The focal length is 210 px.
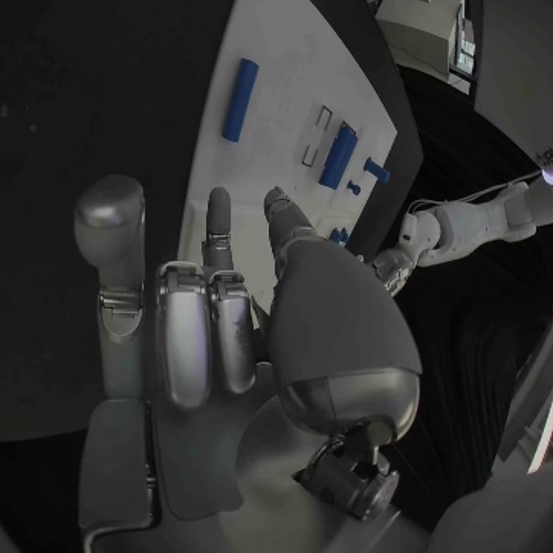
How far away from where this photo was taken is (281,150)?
19.2 cm

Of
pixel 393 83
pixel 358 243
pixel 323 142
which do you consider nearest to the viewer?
pixel 323 142

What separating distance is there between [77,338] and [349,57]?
0.396 m

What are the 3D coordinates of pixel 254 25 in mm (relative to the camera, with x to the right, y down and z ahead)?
(-13, -147, 104)

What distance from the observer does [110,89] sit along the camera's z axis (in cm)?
7.8

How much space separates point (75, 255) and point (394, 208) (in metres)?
0.757

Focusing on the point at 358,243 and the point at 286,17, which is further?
the point at 358,243

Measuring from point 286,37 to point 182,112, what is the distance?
101 millimetres

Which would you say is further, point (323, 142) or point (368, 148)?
point (368, 148)

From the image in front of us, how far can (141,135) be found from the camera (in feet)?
0.354

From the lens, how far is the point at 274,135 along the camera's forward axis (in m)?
0.176

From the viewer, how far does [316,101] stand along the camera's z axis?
18.3 cm

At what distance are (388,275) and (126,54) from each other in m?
0.498

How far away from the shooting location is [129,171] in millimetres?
116

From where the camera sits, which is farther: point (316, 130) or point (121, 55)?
point (316, 130)

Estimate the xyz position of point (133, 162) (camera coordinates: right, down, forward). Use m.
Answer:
(-0.102, -0.064, 0.115)

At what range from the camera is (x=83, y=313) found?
14.7 centimetres

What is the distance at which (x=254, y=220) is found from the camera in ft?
0.676

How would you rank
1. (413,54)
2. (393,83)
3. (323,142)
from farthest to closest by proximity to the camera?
(413,54) > (393,83) > (323,142)

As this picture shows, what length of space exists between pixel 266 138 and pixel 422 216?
428 millimetres

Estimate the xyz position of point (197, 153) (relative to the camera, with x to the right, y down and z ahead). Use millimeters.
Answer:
(-60, -76, 139)

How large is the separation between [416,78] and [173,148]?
1656mm

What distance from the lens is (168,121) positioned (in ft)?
0.377
